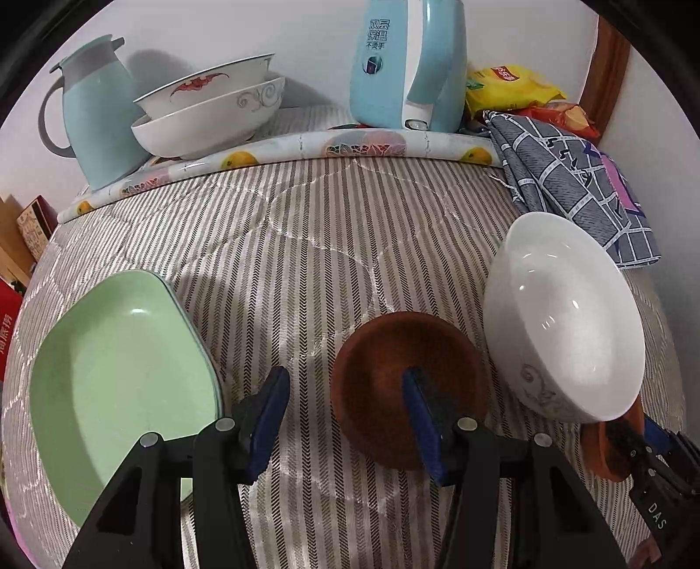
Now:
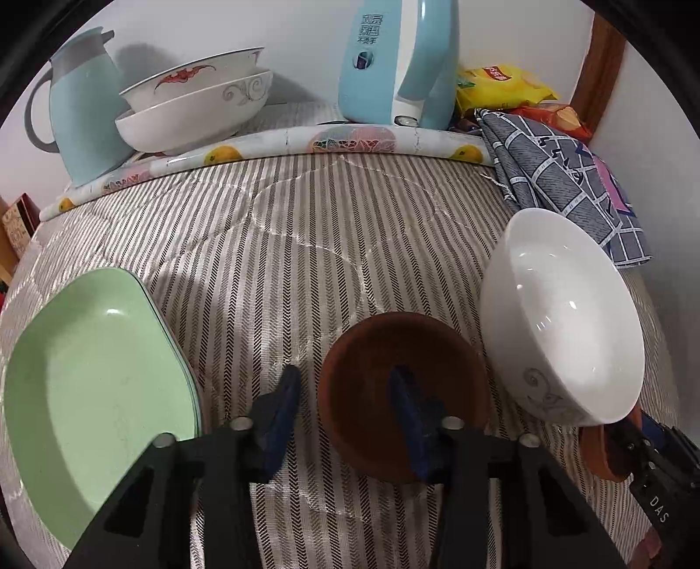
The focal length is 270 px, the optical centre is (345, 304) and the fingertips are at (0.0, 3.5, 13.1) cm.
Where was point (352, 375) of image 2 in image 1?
[362, 369]
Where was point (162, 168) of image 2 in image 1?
[180, 173]
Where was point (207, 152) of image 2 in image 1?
[223, 158]
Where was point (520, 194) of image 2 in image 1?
[528, 196]
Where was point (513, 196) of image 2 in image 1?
[521, 197]
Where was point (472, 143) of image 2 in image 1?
[481, 145]
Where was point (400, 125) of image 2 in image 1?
[410, 129]
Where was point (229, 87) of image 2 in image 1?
[243, 94]
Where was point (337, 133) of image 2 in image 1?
[349, 138]
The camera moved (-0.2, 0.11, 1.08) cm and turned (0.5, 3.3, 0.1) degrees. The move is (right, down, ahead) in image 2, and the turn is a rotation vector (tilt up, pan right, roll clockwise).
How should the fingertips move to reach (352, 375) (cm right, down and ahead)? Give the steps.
Match in image 1: (362, 369)
Lens distortion: small
With the camera's turn undone = (362, 369) rotated by (-0.5, -3.3, -0.1) degrees = (347, 371)
Shift in x = 347 - 352 = -5 px, too small to triangulate
Estimated depth ≈ 10.9 cm
Right of the camera = (x - centre x) * depth / focal length = (352 - 345) * 10.9 / 270 = 0.3 cm
Down from the camera = (y - centre y) * depth / focal length = (375 - 304) * 10.9 / 270 = 2.9 cm
Offset = (right, down, depth) - fingertips = (0.3, 2.9, 10.9) - (0.0, 3.5, 13.1) = (0.3, -0.6, -2.2) cm
If I closed now, would that point be between the fingertips? maybe
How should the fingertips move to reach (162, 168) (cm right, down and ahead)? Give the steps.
Match in image 1: (180, 173)
Lens distortion: too large to triangulate
Estimated depth ≈ 19.9 cm
Right of the camera ≈ -18.5 cm
Down from the camera ≈ -13.7 cm
Offset = (right, down, depth) - fingertips = (-18.5, -13.7, 19.9) - (0.0, 3.5, 13.1) = (-18.5, -17.2, 6.8) cm
If I closed now, would that point be between the fingertips? no
